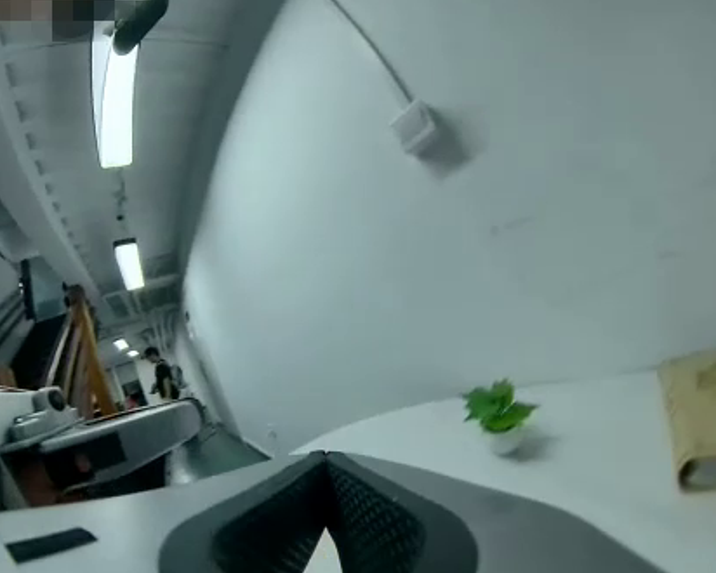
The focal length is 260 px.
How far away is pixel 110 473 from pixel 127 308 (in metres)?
4.861

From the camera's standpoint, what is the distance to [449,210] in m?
0.568

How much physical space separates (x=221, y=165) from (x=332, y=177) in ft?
3.329

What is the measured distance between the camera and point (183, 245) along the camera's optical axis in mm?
2632

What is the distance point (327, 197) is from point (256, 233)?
1.852 feet

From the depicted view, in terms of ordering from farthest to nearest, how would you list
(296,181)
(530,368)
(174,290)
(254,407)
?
(174,290), (254,407), (296,181), (530,368)

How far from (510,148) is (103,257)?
3.746 metres

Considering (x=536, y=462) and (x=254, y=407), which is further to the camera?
(x=254, y=407)

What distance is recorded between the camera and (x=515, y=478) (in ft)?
0.853

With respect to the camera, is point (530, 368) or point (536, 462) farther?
point (530, 368)

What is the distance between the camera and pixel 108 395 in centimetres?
191.3

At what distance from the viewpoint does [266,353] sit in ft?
4.780

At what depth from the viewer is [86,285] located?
2.214 m

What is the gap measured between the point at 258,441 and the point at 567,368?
262.0 centimetres

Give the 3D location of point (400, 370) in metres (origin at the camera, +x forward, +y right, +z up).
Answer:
(0.746, 0.129, -0.245)

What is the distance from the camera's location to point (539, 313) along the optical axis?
1.527 ft

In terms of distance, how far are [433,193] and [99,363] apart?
11.022ft

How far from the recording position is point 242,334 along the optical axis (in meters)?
1.712

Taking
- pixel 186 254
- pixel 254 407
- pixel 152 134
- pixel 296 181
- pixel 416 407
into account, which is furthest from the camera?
pixel 186 254

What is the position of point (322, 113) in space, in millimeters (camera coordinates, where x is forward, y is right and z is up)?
(766, -100, 546)

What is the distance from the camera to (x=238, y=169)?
123.9 centimetres

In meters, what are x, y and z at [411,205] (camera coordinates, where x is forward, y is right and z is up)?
(0.634, 0.128, 0.195)

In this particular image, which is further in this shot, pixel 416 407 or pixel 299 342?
pixel 299 342
